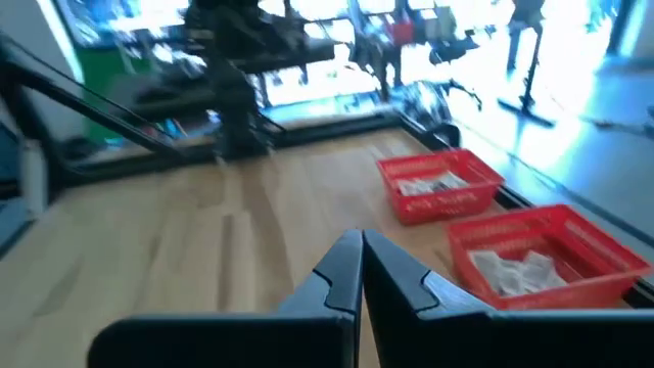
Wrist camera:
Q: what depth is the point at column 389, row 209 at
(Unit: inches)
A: 19.3 in
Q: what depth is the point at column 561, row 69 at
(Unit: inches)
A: 138.4 in
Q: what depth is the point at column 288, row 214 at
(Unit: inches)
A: 19.8 in
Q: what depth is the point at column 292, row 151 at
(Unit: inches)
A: 27.1 in
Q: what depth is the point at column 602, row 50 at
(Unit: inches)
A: 139.4 in
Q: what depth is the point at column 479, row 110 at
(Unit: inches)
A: 123.5 in
